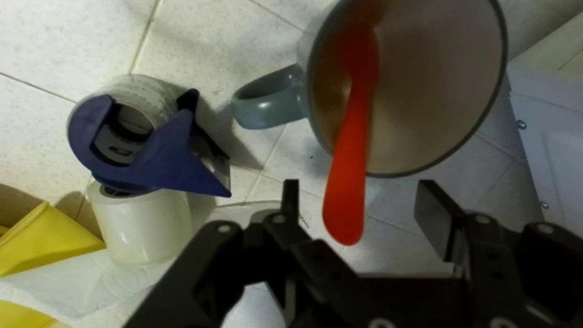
So how far away from us is the spot at pixel [315, 272] in this picture in centimetres? Roughly is fine. Answer in JSON.
=> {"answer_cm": 9}
Along the viewing direction, how far away is the spot at pixel [403, 93] in centimetres? Roughly is fine. Answer in JSON.
=> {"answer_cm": 21}
How far is the spot at pixel [440, 52] from where the picture was taken in centimetres? Roughly is fine. Answer in JSON.
=> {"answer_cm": 18}
